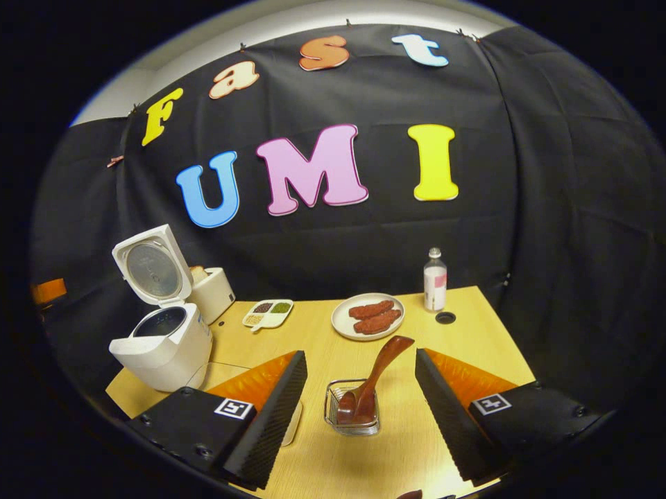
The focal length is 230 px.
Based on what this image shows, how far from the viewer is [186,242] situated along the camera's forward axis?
862 mm

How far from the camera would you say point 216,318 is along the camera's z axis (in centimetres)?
70.8

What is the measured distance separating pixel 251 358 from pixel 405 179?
75.8cm

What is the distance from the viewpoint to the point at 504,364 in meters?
0.280

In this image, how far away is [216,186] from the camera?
76.3 centimetres

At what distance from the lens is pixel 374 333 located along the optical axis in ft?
1.639

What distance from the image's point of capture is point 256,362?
0.470m

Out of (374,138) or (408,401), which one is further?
(374,138)

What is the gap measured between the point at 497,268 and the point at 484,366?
1.901 feet

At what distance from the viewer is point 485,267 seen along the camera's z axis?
71.8cm

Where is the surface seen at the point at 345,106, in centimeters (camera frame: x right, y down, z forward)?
(2.6, -55.7, 61.3)

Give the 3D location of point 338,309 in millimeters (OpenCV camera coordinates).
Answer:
(13, 196, 620)

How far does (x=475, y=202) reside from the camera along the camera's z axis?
0.649 meters

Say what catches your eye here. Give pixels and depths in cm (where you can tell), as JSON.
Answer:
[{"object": "wooden spoon", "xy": [375, 377]}, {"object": "rice cooker", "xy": [159, 339]}, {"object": "chopstick holder", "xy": [349, 416], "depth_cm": 21.9}, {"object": "tabletop", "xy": [469, 333], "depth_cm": 41.2}]

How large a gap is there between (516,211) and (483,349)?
63.1 cm

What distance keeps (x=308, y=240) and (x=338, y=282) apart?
0.211 meters

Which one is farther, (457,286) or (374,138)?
(457,286)

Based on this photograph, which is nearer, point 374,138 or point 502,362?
point 502,362
